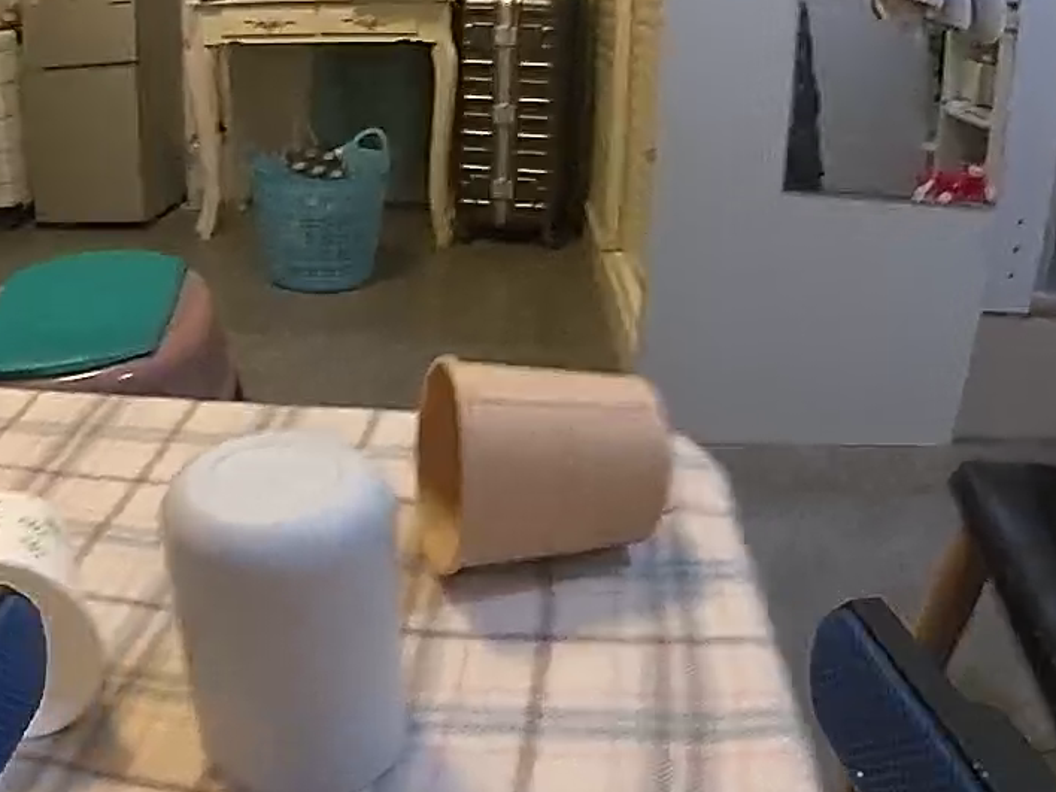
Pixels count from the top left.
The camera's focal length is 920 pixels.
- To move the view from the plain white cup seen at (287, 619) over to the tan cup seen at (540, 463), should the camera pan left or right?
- Right
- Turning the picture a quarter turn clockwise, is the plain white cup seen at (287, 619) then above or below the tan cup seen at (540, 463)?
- Above
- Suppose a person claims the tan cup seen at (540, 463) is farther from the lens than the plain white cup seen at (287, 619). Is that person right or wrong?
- Right
